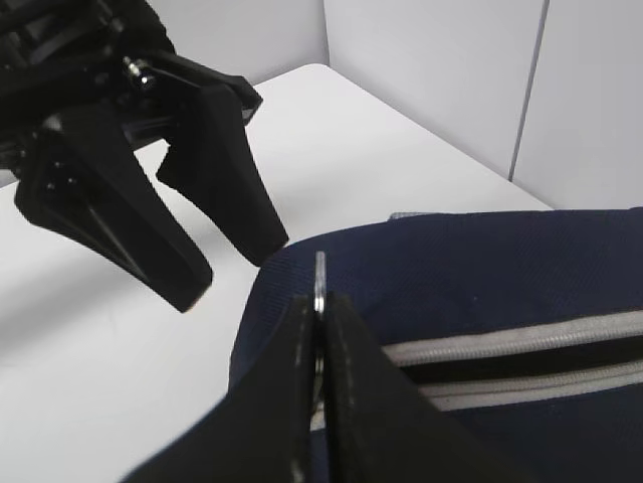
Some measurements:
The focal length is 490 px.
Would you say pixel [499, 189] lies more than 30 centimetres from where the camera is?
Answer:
yep
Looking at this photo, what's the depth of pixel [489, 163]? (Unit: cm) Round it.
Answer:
The camera sees pixel [489, 163] at a depth of 56 centimetres.
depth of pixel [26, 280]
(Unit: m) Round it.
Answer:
Relative to the camera, pixel [26, 280] sits at a depth of 0.53 metres.
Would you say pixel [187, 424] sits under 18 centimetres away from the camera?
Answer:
nope
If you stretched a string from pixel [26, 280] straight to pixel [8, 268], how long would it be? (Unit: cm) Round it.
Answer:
The actual distance between pixel [26, 280] and pixel [8, 268] is close to 4 centimetres.
